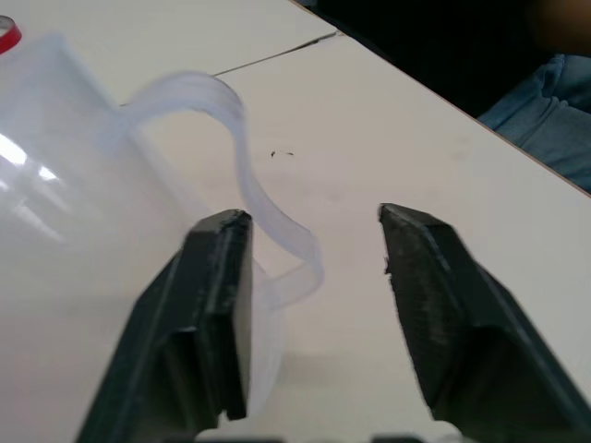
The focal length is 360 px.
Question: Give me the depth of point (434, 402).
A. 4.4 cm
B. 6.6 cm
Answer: B.

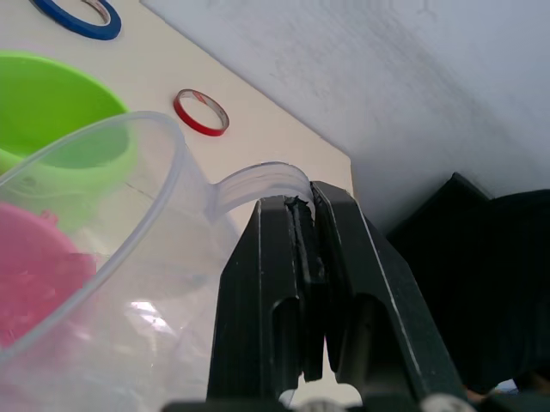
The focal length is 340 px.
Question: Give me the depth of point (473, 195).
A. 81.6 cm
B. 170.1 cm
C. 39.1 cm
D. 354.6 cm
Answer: A.

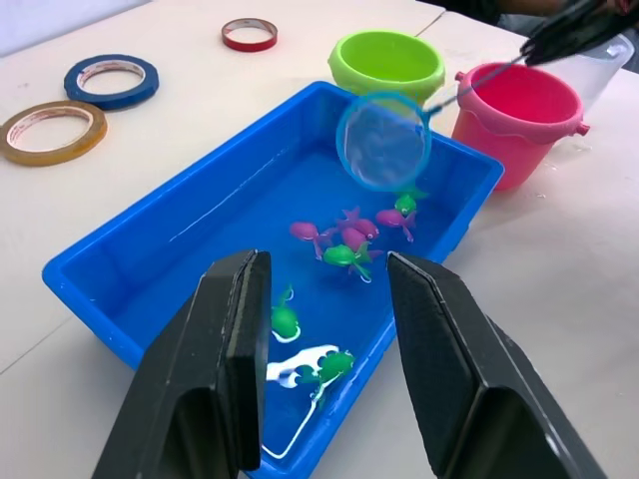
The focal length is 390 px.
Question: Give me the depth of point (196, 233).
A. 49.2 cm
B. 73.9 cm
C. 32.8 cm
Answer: C.

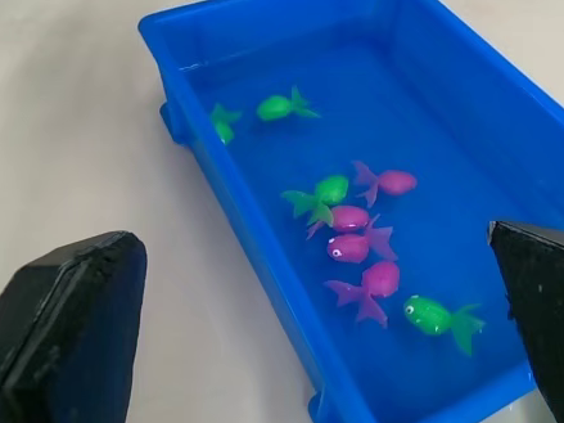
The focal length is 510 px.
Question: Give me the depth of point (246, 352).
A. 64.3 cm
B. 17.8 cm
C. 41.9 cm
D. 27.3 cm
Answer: D.

